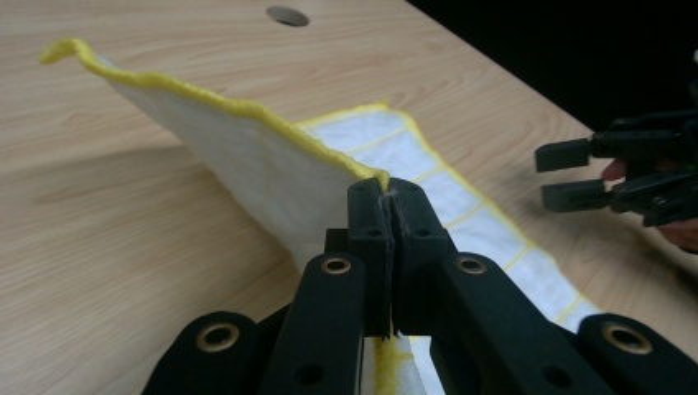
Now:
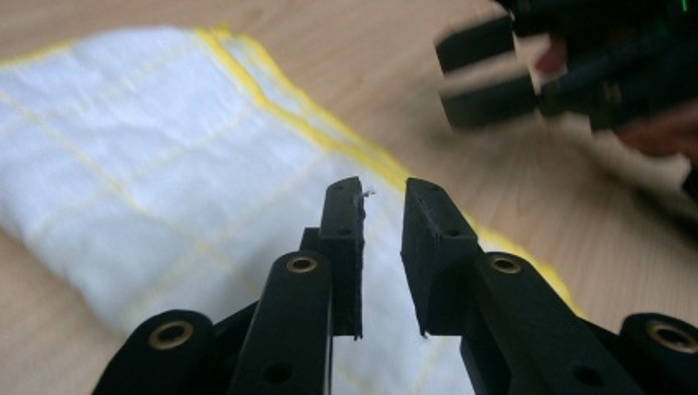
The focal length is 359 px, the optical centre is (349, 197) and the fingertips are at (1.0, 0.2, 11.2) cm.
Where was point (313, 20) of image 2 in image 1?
[438, 105]
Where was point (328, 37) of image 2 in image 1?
[448, 118]
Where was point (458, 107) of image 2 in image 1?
[552, 194]
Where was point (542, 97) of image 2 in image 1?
[610, 195]
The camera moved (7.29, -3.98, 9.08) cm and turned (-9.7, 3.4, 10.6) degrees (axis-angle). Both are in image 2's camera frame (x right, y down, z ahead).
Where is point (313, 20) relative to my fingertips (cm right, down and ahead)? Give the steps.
Match in image 1: (438, 105)
Lens distortion: small
Corrected for the turn = (438, 105) rotated by (9.7, -3.4, -10.6) degrees = (396, 24)
Parallax in x = 396 - 313 = 83 px
Pixels from centre = 396 - 349 = 47 px
Depth = (focal length * move right - pixels from centre * move ahead) / parallax = (359 * 7.29 - 47 * 9.08) / 83 = (2617.11 - 426.76) / 83 = 2190.35 / 83 = 26.4 cm
Right of the camera ~ -2.6 cm
Down from the camera ~ -13.2 cm
From the fingertips = (right, down, depth) - fingertips = (-2.6, -13.2, 26.4) - (1.0, 0.2, 11.2) = (-3.6, -13.4, 15.2) cm
If I closed now, would that point be between the fingertips? no
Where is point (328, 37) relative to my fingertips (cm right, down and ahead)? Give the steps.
Match in image 1: (448, 118)
Lens distortion: small
Corrected for the turn = (448, 118) rotated by (9.7, -3.4, -10.6) degrees = (408, 37)
Parallax in x = 408 - 328 = 80 px
Pixels from centre = 408 - 349 = 59 px
Depth = (focal length * move right - pixels from centre * move ahead) / parallax = (359 * 7.29 - 59 * 9.08) / 80 = (2617.11 - 535.72) / 80 = 2081.39 / 80 = 26.0 cm
Right of the camera = (x - centre x) * depth / focal length = (328 - 349) * 26.0 / 359 = -1.5 cm
Down from the camera = (y - centre y) * depth / focal length = (37 - 197) * 26.0 / 359 = -11.6 cm
From the fingertips = (right, down, depth) - fingertips = (-1.5, -11.6, 26.0) - (1.0, 0.2, 11.2) = (-2.5, -11.8, 14.8) cm
If I closed now, would that point be between the fingertips? no
